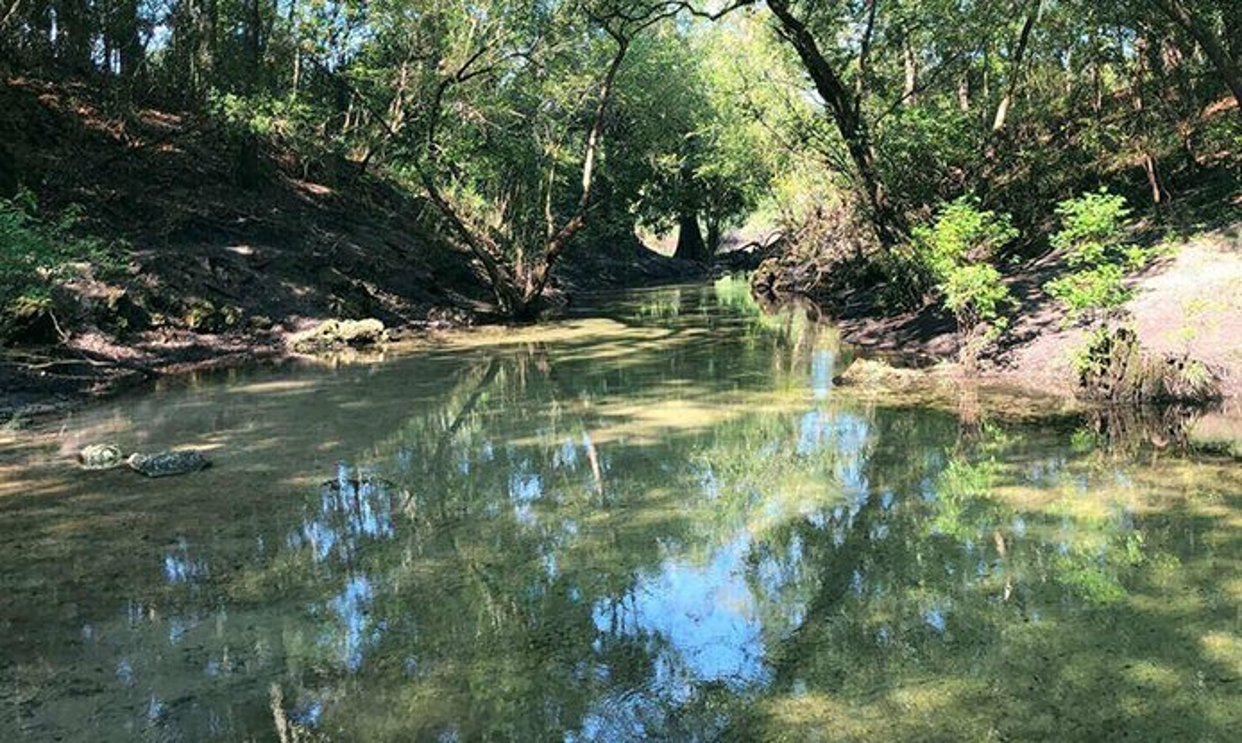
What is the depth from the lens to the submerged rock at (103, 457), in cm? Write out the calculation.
Opposite edges: (77, 459), (124, 454)
Actual span across the line of sight ~ 39.1 cm
Span in the image = sqrt((124 - 77)**2 + (459 - 454)**2) = 47 px
Focal length ~ 910 px
Distance from the camera = focal length * actual span / span in the image = 910 * 39.1 / 47 = 757.0 cm
